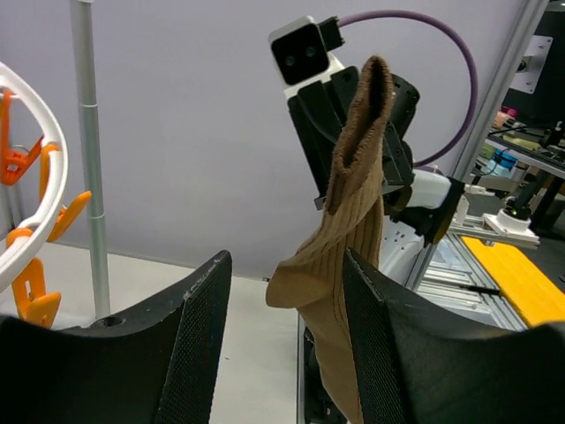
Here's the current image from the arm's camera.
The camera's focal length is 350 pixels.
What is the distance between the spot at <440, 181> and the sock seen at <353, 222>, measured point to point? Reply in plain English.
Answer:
The direct distance between the spot at <440, 181> and the sock seen at <353, 222> works out to 18.1 in.
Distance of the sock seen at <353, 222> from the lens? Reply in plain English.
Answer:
From the lens, the sock seen at <353, 222> is about 6.0 in away.
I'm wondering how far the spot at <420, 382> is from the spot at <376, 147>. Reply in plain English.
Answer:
Measured point to point, the spot at <376, 147> and the spot at <420, 382> are 3.8 in apart.
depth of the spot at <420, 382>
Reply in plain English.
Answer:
From the viewpoint of this photo, the spot at <420, 382> is 2.4 in away.
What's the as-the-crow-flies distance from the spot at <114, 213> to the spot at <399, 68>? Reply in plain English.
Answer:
The segment joining the spot at <114, 213> and the spot at <399, 68> has a length of 28.7 in.
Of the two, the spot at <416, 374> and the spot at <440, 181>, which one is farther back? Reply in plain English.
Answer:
As for the spot at <416, 374> and the spot at <440, 181>, the farther away is the spot at <440, 181>.
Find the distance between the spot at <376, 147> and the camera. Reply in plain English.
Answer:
The spot at <376, 147> sits 5.4 in from the camera.
